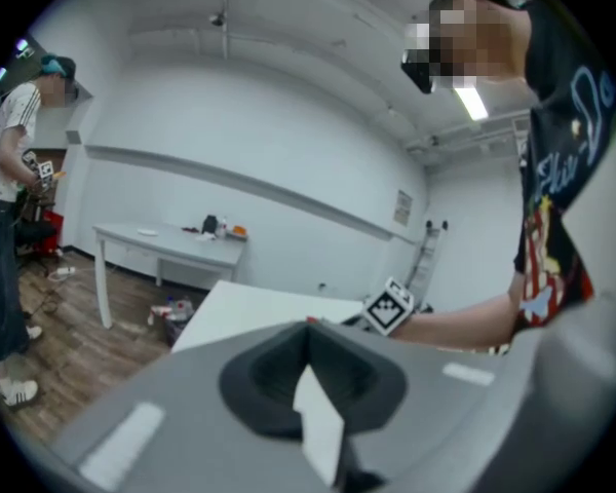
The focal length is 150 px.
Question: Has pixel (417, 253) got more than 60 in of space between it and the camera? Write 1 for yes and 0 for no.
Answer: 1

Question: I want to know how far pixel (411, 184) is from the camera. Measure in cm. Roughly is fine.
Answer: 246 cm or so.

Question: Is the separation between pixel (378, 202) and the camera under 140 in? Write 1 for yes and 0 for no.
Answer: 1

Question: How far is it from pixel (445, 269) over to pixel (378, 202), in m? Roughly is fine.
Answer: roughly 1.67 m

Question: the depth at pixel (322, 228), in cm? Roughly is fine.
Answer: Maybe 209 cm.

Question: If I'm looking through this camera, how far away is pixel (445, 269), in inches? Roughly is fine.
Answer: Its depth is about 85 in.

